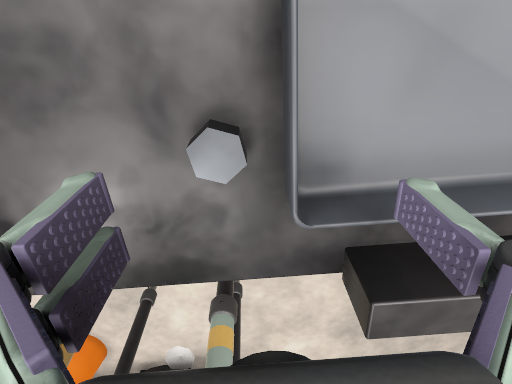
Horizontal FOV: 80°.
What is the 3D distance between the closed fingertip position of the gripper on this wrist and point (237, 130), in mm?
48

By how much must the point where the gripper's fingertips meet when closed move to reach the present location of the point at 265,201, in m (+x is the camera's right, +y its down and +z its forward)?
(0.005, -0.001, 0.056)

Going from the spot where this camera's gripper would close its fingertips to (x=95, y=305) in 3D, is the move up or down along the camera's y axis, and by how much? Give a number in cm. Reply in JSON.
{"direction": "down", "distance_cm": 3.4}

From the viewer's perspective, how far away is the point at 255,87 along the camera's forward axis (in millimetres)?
157

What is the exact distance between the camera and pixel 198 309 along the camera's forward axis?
59.34 inches

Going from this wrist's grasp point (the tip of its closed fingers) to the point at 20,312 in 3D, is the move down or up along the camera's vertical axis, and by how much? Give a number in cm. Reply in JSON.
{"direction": "down", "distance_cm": 1.7}

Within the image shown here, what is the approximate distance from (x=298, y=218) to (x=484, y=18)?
12.8 cm

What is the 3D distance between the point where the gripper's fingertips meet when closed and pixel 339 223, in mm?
50

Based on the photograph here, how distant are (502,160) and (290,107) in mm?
139

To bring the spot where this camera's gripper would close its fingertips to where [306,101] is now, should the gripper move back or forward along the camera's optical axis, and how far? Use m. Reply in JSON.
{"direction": "forward", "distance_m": 0.026}

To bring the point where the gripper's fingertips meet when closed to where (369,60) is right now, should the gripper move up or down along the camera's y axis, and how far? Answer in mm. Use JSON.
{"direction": "up", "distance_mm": 72}

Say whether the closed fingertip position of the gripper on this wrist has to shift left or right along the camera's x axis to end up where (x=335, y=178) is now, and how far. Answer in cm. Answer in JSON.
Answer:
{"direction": "right", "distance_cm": 4.6}

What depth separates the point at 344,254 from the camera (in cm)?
20.8

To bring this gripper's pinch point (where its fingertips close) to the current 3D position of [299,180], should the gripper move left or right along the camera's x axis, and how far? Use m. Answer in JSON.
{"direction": "right", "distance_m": 0.025}

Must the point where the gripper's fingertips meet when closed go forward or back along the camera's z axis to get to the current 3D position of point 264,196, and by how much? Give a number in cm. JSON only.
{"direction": "forward", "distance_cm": 5.4}

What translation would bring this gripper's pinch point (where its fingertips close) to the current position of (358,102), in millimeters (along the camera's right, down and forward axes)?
(53, -54, 27)

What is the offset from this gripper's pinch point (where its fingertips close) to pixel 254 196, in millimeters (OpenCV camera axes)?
(-1, -4, 54)

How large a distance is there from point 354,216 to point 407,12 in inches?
3.91

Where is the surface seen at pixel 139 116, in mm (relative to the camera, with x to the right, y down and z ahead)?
(-62, -40, 162)

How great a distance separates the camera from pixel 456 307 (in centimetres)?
16.7
